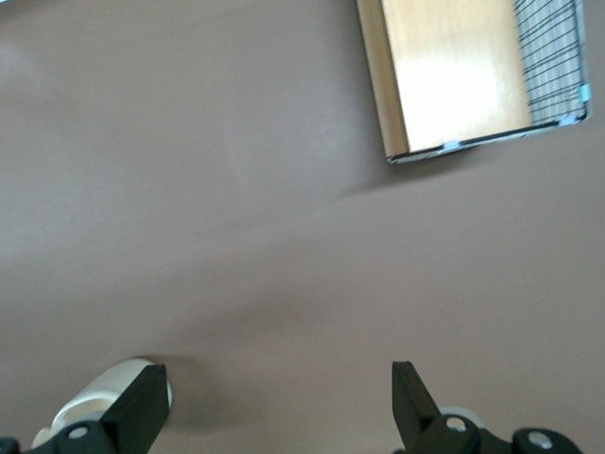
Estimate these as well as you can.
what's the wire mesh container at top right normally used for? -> holding or storing items
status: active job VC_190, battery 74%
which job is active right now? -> VC_190
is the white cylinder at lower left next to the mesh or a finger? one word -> finger
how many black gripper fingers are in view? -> There are two black gripper fingers.
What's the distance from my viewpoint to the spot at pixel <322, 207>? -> 63.8 centimeters.
